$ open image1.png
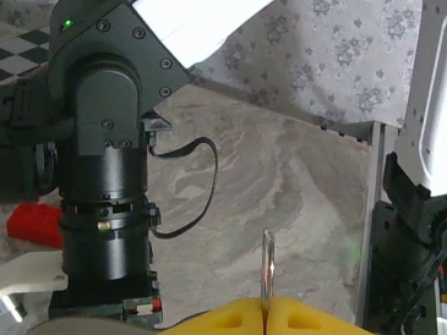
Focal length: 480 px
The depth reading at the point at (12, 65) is 24.4 inches.
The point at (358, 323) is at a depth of 17.8 inches.
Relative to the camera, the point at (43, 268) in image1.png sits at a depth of 12.5 inches.
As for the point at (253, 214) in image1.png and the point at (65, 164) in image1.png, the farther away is the point at (253, 214) in image1.png.
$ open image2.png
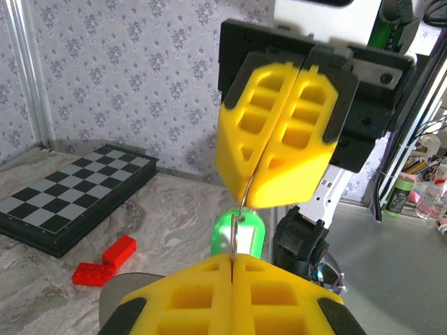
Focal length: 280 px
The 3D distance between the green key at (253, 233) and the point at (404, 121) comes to 27.9 inches.
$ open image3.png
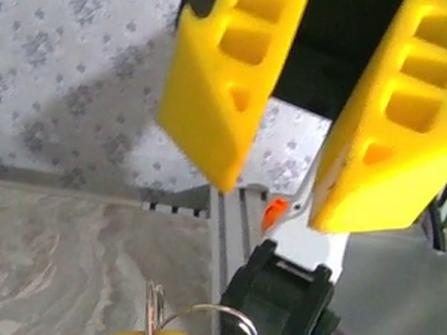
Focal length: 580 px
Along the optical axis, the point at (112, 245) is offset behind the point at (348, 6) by 19.8 inches.
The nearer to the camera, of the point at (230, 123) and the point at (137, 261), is the point at (230, 123).
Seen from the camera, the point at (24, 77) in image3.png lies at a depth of 29.1 inches.
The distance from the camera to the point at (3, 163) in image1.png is 10.6 inches.
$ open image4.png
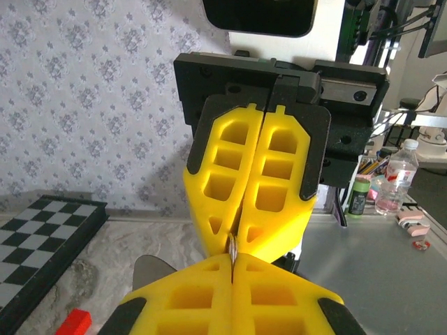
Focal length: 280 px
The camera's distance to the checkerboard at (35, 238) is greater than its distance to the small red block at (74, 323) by 5.6 inches.
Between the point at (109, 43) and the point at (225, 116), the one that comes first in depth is the point at (225, 116).
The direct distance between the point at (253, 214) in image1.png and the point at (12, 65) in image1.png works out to 14.2 inches.
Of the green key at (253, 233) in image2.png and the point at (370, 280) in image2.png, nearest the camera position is the green key at (253, 233) in image2.png.
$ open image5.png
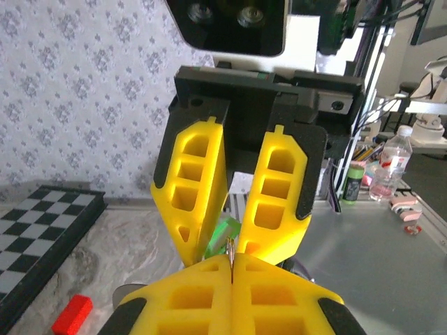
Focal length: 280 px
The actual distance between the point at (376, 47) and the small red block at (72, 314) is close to 30.4 inches.
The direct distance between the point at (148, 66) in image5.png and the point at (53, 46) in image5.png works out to 8.1 inches.
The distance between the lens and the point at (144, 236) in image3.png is 27.7 inches.
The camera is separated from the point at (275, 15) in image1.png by 28.6 inches.
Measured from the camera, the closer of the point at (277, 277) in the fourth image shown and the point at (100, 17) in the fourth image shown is the point at (277, 277) in the fourth image shown.
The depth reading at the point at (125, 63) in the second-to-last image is 23.9 inches.
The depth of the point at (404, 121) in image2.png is 26.0 inches.
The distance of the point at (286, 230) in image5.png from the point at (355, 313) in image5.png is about 20.4 inches.
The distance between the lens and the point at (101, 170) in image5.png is 29.6 inches.
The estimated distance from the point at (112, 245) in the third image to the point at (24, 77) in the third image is 10.1 inches.
